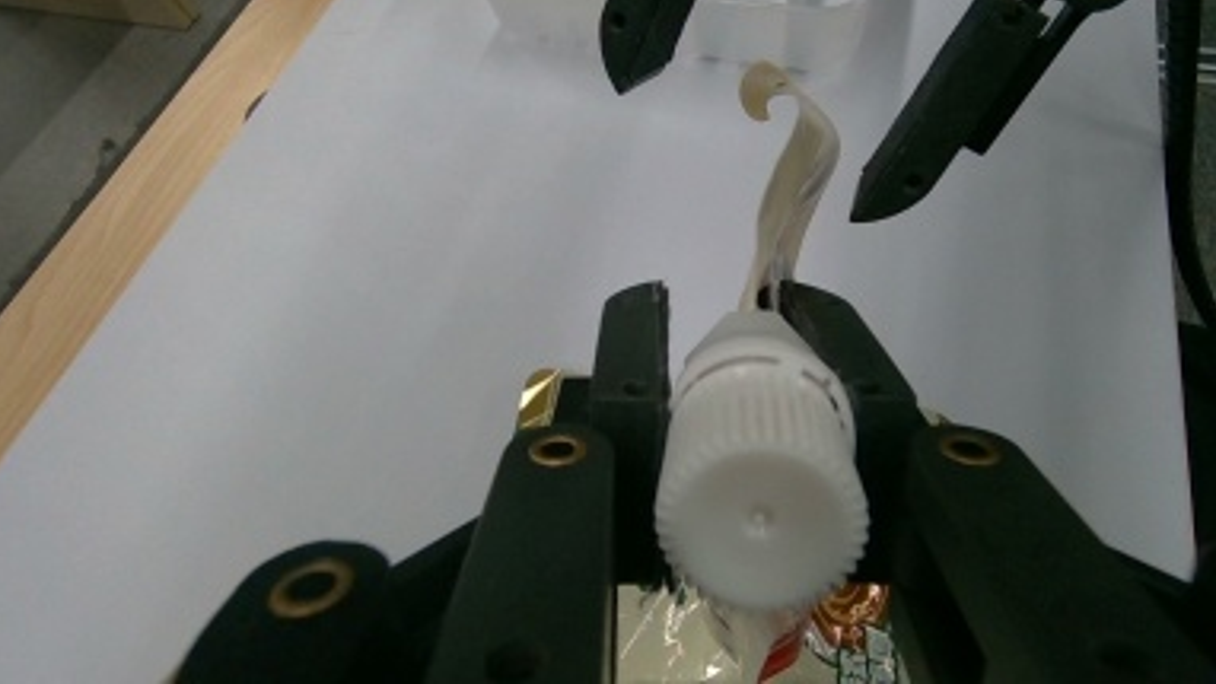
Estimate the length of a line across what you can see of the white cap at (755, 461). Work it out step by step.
True span ≈ 1.9 cm
Opposite edges: (663, 461), (851, 461)
Apparent span = 851 - 663 = 188 px
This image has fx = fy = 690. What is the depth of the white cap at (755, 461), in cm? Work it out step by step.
Depth = focal length · true span / apparent span = 690 · 1.9 / 188 = 7.0 cm
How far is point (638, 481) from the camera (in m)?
0.080
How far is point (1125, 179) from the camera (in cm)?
32.6
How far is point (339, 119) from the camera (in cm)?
40.1
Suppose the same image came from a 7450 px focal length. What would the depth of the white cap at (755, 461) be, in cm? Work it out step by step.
Depth = focal length · true span / apparent span = 7450 · 1.9 / 188 = 75.3 cm
